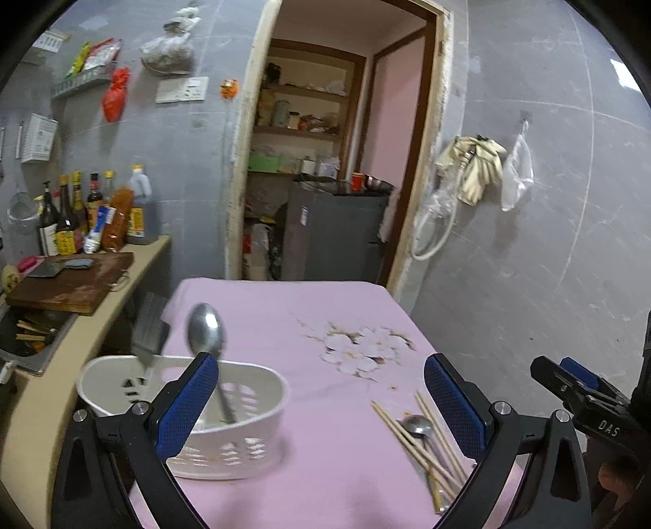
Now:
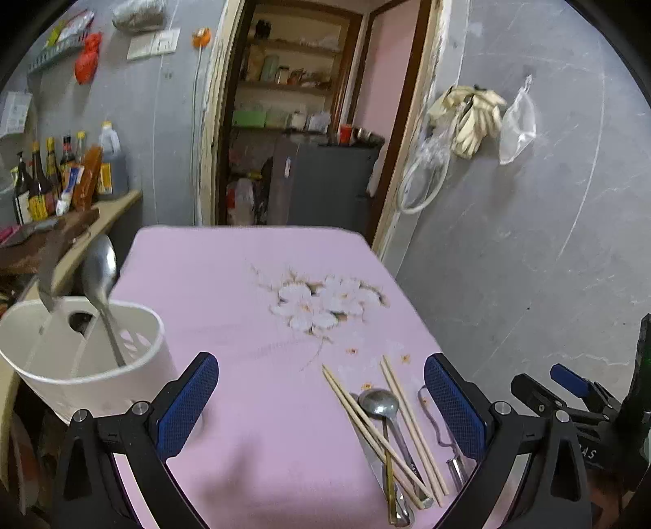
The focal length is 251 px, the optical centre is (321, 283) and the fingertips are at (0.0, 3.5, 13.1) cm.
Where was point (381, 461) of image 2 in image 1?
[424, 468]
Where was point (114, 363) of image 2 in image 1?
[221, 418]
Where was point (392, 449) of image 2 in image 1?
[431, 458]
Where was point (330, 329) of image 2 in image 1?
[373, 372]
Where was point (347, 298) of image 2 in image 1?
[381, 344]
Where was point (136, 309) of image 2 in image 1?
[253, 368]
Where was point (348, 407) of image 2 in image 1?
[395, 430]
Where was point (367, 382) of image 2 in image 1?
[406, 411]
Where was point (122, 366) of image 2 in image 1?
[231, 422]
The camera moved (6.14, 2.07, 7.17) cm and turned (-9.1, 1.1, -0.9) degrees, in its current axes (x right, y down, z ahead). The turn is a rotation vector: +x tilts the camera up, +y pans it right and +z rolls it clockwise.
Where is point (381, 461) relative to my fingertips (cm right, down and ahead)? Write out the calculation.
Match in image 1: (424, 468)
Lens distortion: too large to triangulate
Estimated depth ≈ 19.1 cm
Right of the camera ≈ 5.7 cm
Down from the camera ≈ 17.1 cm
Offset = (right, down, depth) - fingertips = (5.7, 17.1, 19.1) - (0.0, 3.5, 13.1) = (5.7, 13.6, 6.0) cm
Between the fingers? no
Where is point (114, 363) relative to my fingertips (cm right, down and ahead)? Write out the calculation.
Match in image 1: (221, 418)
Lens distortion: too large to triangulate
Estimated depth ≈ 13.5 cm
Right of the camera ≈ -15.7 cm
Down from the camera ≈ 6.1 cm
Offset = (right, down, depth) - fingertips = (-15.7, 6.1, 13.5) - (0.0, 3.5, 13.1) = (-15.7, 2.6, 0.4) cm
Between the fingers? no
